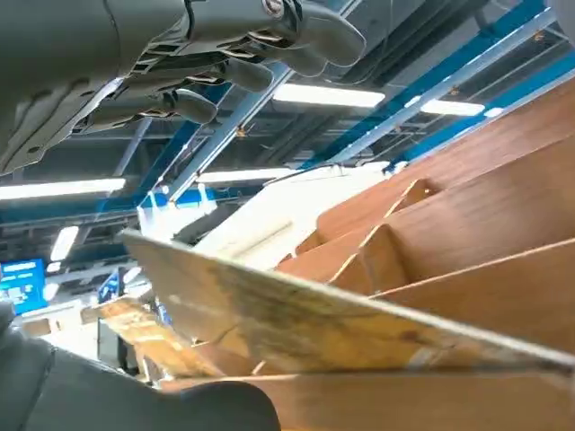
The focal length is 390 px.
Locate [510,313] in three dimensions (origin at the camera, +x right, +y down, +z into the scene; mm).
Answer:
(51, 22, 90)

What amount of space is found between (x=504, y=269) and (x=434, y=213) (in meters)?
0.09

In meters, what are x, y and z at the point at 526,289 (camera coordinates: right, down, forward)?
(0.052, 0.016, 0.086)

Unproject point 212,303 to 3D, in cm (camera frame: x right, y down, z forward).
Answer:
(-1.7, 2.0, 8.7)

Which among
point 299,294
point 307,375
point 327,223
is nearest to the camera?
point 299,294

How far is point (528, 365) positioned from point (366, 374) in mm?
35

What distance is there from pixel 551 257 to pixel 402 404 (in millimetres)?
43

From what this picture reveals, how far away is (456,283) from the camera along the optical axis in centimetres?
9.5

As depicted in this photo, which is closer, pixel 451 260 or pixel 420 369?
pixel 420 369

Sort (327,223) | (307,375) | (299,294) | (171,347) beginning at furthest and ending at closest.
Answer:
(327,223), (171,347), (307,375), (299,294)

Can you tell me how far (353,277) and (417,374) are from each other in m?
0.09

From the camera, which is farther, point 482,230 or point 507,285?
point 482,230

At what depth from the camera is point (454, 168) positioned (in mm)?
201

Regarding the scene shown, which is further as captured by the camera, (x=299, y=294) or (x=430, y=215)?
(x=430, y=215)

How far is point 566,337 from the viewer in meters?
0.08

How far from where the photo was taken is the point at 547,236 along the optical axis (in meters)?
0.14

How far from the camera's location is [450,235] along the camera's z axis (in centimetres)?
16.8

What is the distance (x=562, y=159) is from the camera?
138 mm

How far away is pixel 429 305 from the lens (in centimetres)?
10.1

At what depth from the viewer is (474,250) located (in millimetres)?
161

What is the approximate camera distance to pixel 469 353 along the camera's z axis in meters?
0.07

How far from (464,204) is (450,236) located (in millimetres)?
15

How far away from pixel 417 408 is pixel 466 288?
3.2 centimetres
